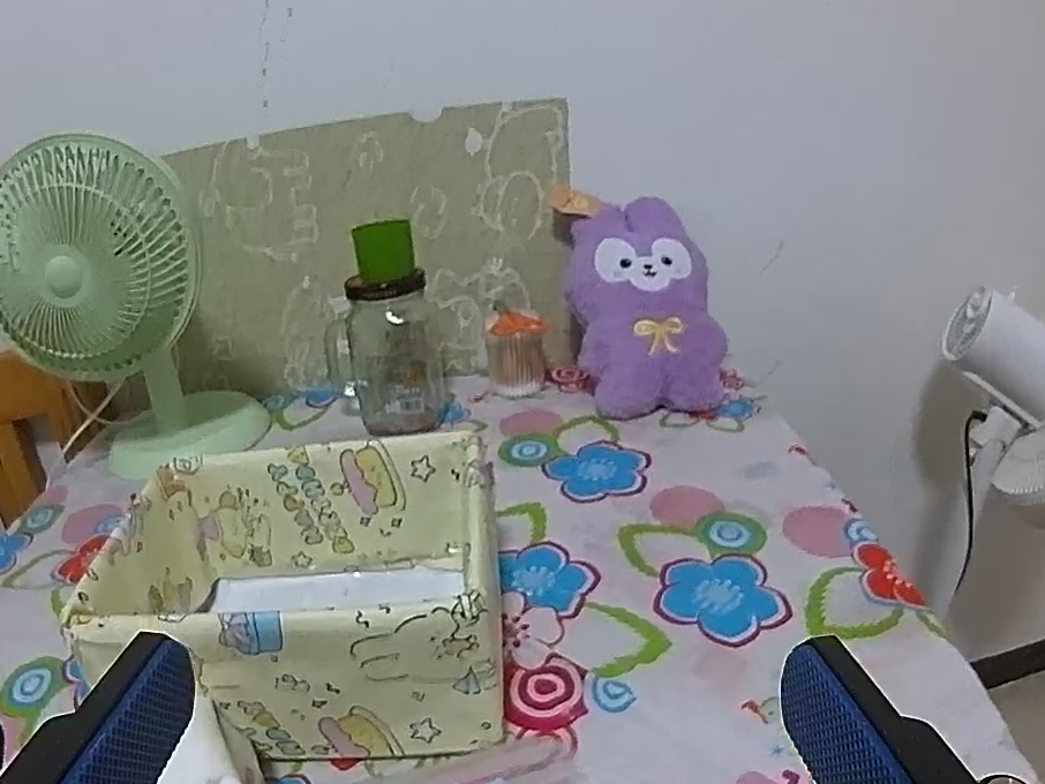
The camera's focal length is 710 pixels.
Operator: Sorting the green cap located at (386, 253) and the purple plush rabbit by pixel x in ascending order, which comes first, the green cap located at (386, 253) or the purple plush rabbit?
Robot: The green cap
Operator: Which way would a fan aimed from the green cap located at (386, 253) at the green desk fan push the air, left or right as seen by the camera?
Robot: Left
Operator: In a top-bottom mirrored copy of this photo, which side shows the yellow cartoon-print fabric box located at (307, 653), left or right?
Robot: Left
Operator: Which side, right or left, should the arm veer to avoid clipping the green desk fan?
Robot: Right
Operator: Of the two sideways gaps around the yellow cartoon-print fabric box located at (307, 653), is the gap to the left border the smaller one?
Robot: Yes
